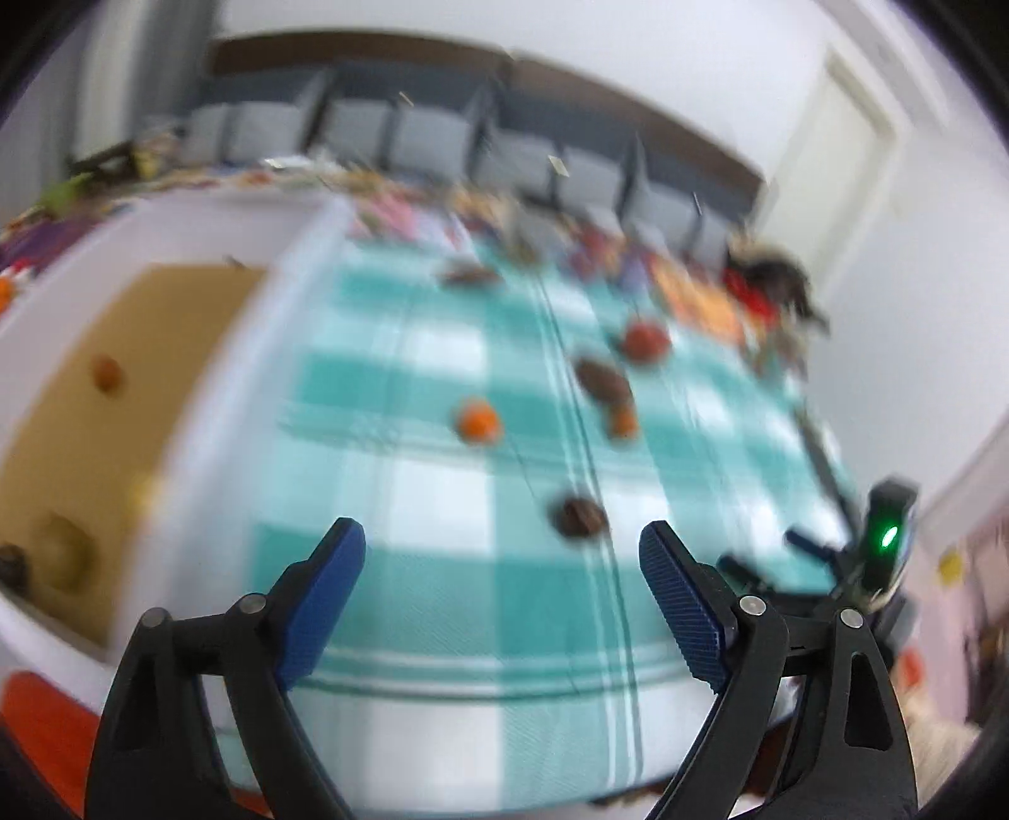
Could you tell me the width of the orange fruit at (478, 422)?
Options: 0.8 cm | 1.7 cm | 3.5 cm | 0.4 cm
3.5 cm
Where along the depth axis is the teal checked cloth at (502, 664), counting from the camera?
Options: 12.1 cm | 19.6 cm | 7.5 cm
19.6 cm
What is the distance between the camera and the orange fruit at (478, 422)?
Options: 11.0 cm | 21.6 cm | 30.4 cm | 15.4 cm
30.4 cm
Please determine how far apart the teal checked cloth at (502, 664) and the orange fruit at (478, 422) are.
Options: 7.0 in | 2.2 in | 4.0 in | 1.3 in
7.0 in
